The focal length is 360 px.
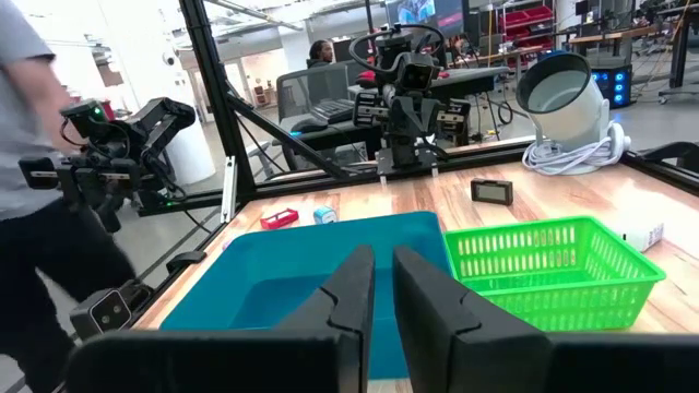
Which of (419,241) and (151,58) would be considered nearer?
(419,241)

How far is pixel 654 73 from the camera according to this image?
11.809ft

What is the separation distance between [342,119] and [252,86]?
7.770 feet

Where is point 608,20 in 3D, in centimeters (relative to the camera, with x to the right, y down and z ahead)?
(243.5, -168.9, 332.2)

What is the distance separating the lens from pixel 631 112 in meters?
3.030

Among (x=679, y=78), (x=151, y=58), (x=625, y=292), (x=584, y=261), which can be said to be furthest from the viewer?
(x=679, y=78)

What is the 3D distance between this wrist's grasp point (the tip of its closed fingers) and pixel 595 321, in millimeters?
273

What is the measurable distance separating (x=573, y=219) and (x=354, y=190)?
437 millimetres

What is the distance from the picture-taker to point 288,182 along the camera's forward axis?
0.830m

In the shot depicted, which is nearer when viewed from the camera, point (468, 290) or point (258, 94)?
point (468, 290)

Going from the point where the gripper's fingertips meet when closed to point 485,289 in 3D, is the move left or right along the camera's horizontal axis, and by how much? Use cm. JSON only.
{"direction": "right", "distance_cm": 13.0}

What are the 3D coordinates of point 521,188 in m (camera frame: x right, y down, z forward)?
(0.286, -0.018, 0.593)

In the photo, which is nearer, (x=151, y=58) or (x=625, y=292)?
(x=625, y=292)

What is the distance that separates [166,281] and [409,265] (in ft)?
1.709

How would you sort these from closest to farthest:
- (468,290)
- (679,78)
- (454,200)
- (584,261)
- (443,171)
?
(468,290), (584,261), (454,200), (443,171), (679,78)

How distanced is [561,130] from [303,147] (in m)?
0.479

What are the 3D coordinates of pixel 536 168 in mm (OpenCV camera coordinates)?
(338, -55, 644)

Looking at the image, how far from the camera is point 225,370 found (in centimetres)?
3.6

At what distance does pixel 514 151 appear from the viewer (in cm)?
73.7

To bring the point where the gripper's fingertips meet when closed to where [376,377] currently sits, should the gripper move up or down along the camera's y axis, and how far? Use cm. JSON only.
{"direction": "down", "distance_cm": 12.7}

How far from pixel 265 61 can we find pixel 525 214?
321.0 cm

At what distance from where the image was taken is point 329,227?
437 millimetres

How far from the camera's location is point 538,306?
279 mm

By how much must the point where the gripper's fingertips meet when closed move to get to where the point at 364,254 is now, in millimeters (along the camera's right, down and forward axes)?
(-7, -3, -12)

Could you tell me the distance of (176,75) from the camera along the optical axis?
296.4 cm

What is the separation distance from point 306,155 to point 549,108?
46.7 centimetres

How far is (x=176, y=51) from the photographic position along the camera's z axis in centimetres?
293.4
